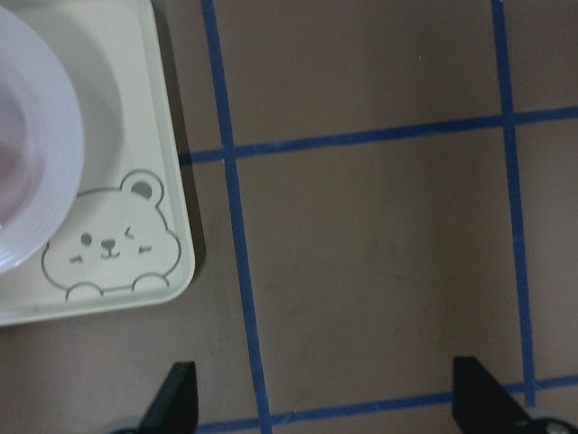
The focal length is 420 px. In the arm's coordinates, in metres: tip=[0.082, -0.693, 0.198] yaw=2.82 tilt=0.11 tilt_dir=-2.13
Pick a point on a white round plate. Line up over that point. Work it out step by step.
White round plate: at (41, 117)
Spot straight below the gripper: (300, 282)
Gap right in the image ~ -0.208 m
Gap up in the image ~ 0.141 m
Image right, in the arm's axes = (cos(yaw), sin(yaw)) = (cos(2.82), sin(2.82)) = (-0.949, 0.316)
Image up, in the arm's axes = (-sin(yaw), cos(yaw)) = (-0.316, -0.949)
Move = gap right * image right + gap up * image up = -0.208 * (-0.949, 0.316) + 0.141 * (-0.316, -0.949) = (0.153, -0.200) m
Target = tip + move = (0.082, -0.693) + (0.153, -0.200) = (0.235, -0.893) m
Length of the move = sqrt(0.153**2 + (-0.200)**2) = 0.252 m
Lined up before the move (within 0.02 m)? 0.252 >= 0.02, so no
